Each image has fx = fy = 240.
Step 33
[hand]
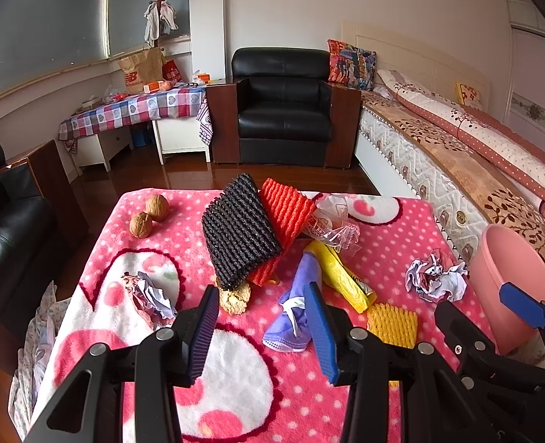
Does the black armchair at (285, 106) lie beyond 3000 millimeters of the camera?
Nope.
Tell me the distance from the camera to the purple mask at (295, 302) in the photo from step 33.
198 millimeters.
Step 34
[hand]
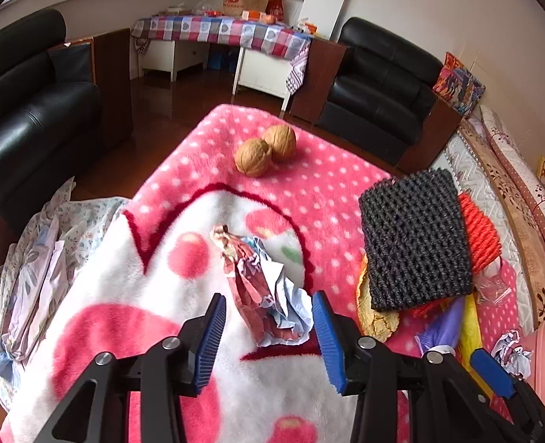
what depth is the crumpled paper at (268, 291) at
129 millimeters.
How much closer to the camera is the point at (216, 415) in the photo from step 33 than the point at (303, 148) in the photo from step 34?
115 millimeters.
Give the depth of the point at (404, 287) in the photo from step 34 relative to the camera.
133 millimeters.
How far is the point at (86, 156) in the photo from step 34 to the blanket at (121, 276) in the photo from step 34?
937 millimeters.
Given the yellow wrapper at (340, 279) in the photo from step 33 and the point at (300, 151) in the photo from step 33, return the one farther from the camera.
The point at (300, 151) in the photo from step 33.
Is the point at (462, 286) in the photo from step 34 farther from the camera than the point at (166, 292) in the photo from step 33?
Nope.
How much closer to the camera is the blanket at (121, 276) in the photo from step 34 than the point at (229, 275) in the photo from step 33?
80 millimeters.
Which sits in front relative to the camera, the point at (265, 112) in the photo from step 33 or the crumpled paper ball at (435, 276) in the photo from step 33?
The crumpled paper ball at (435, 276) in the photo from step 33.
